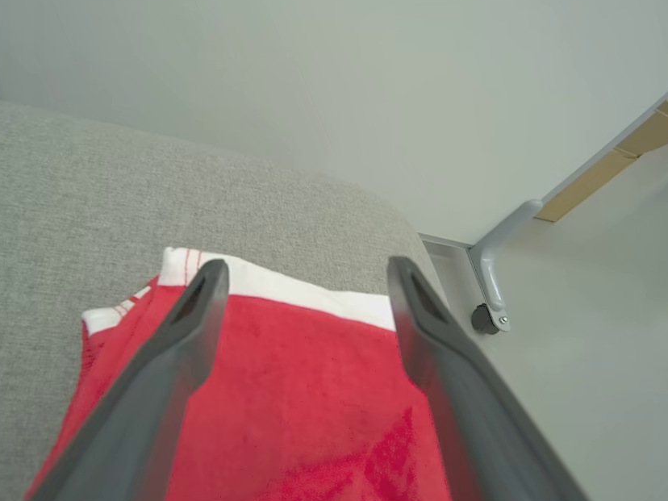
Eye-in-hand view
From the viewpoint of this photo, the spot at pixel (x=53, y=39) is 45.0 cm away.
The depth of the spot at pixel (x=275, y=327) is 22.0 cm.
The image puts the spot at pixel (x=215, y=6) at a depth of 45.9 cm.
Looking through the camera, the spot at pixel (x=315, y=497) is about 17.8 cm away.
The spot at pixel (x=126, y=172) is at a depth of 26.4 cm.
